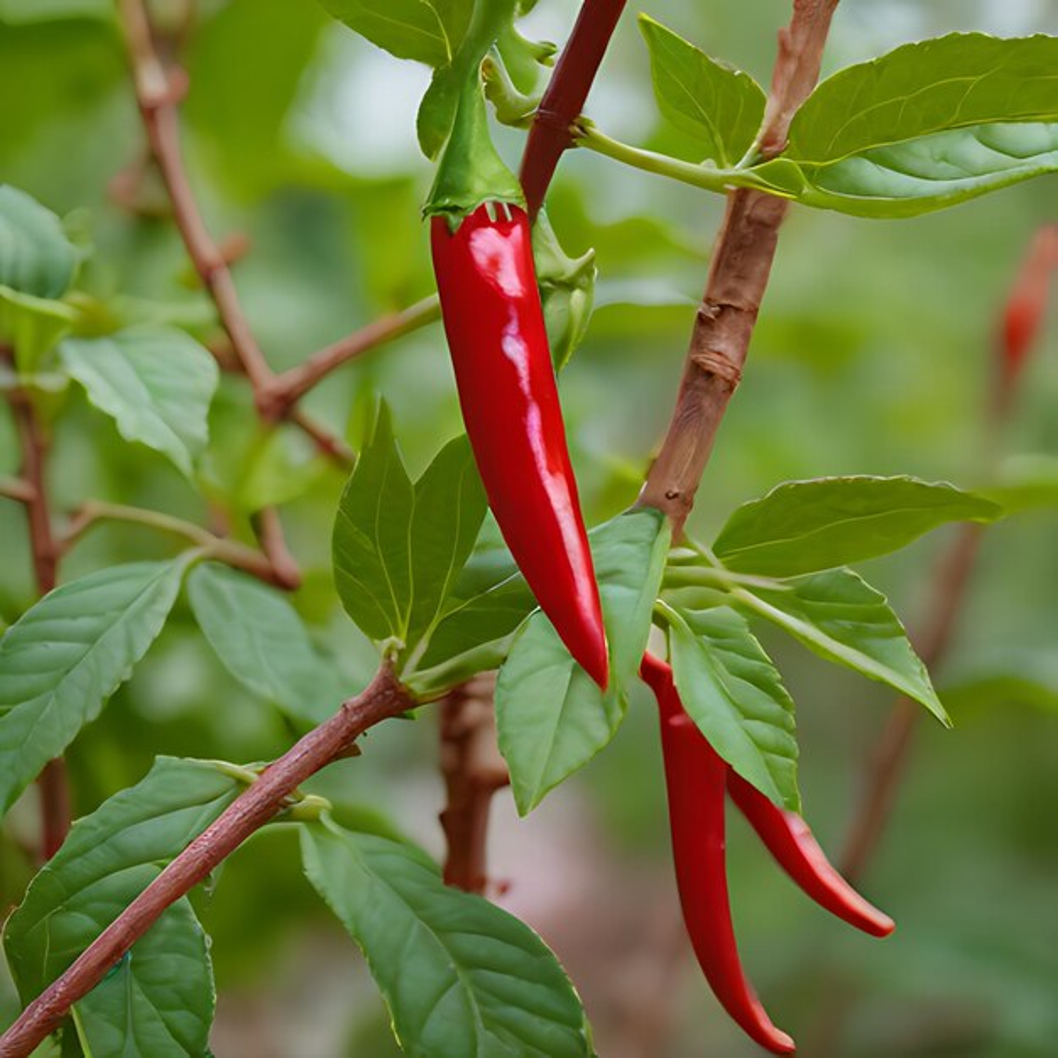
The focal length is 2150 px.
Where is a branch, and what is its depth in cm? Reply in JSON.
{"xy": [908, 708], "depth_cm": 56.6}
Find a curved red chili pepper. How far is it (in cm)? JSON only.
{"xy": [519, 416], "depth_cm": 30.4}
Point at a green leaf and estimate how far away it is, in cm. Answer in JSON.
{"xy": [560, 685], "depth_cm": 30.0}
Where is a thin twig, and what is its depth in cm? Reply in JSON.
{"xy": [46, 583], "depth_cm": 42.4}
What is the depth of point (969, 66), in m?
0.300
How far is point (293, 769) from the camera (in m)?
0.321
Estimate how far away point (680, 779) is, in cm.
33.3
